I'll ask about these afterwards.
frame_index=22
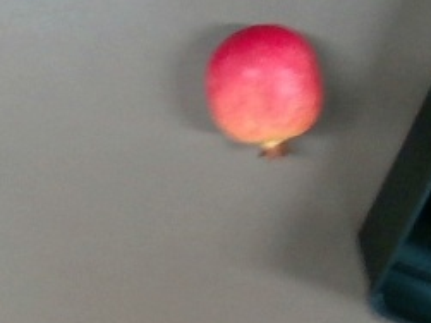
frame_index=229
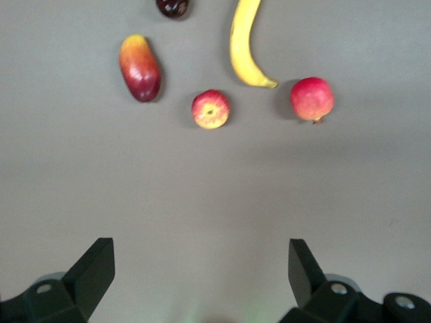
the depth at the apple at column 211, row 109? Around 20.9 inches
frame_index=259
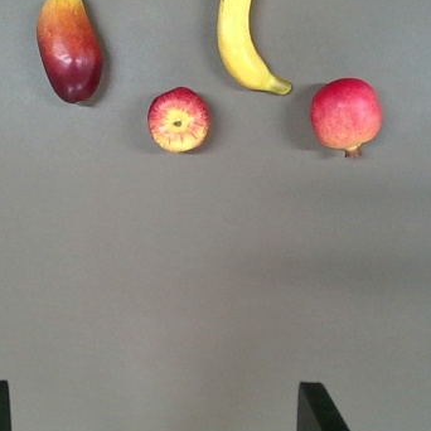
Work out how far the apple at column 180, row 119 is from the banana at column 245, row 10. Around 5.4 inches
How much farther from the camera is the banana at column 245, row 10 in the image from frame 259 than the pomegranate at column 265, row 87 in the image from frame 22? 5.0 inches
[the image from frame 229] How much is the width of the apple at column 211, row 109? Around 2.7 inches
